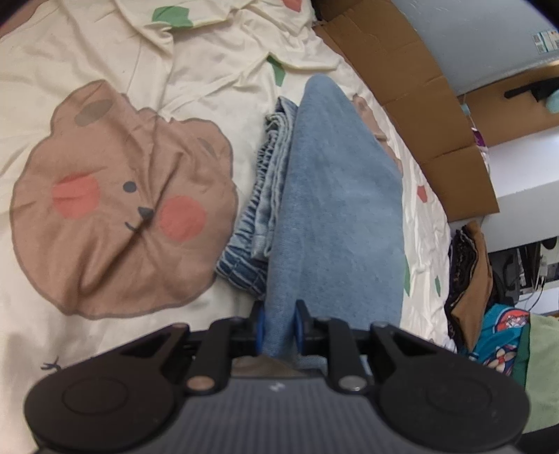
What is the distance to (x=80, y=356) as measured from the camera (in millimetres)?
114

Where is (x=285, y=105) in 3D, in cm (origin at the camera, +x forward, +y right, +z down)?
(25.8, 1.1, -15.6)

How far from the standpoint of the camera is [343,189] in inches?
8.88

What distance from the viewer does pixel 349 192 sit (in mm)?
233

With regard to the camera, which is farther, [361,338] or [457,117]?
[457,117]

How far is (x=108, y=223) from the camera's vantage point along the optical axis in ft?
0.465

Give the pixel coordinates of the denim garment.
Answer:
[332,195]

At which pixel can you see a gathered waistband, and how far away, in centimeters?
[244,224], 21.3 centimeters

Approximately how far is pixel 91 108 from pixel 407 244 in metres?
0.515

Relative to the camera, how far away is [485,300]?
59.8cm

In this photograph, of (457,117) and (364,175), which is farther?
(457,117)

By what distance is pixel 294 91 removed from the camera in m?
0.322

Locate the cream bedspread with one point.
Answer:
(105,52)

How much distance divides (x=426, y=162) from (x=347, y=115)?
0.570m

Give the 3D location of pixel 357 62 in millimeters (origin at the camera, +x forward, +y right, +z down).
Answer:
(575, 239, -526)

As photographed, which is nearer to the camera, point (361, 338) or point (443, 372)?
point (443, 372)

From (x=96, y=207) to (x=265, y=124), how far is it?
20.6cm

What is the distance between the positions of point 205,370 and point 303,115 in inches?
8.59

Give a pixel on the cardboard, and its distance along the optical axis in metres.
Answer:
(419,104), 0.563 metres

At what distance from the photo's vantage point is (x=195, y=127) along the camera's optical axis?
8.27 inches

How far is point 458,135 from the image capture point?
543 mm
